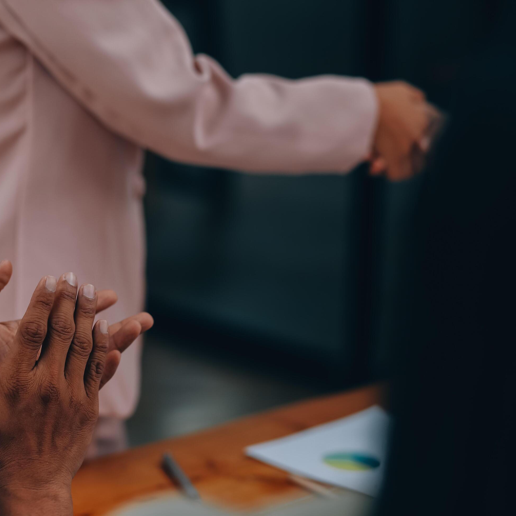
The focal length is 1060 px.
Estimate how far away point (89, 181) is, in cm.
139.0
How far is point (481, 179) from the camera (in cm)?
84.6
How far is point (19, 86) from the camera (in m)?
1.286
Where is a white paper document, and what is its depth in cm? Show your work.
Location: (334, 452)
Opposite edges: (247, 455), (385, 447)
Apparent size = √((385 - 247)² + (455 - 447)²) = 138 px
True size ≈ 20.0 cm
Depth = focal length · true size / apparent size = 1060 · 20.0 / 138 = 153.6 cm
